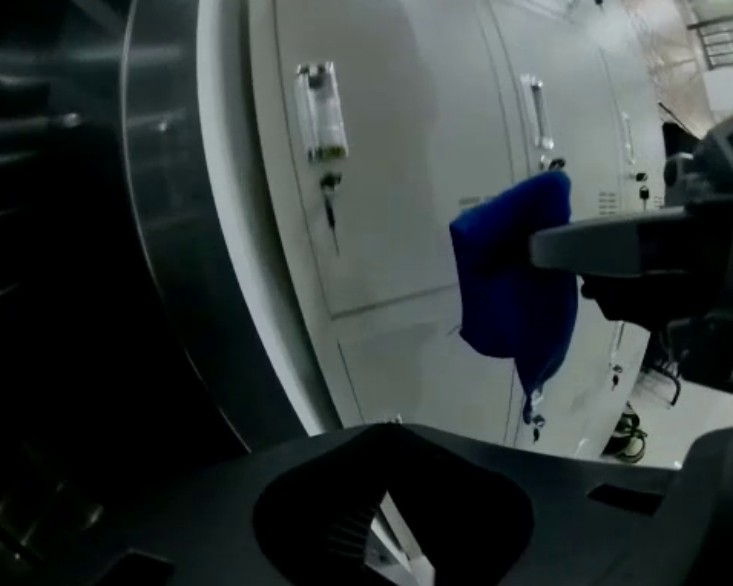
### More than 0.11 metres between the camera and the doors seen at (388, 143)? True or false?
true

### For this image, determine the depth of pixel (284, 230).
0.250 metres

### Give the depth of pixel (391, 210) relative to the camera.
0.261 metres

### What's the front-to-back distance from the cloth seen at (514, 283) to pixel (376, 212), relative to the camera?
0.117 metres

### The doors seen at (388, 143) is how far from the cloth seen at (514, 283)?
0.205 metres

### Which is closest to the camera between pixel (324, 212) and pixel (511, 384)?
pixel (324, 212)

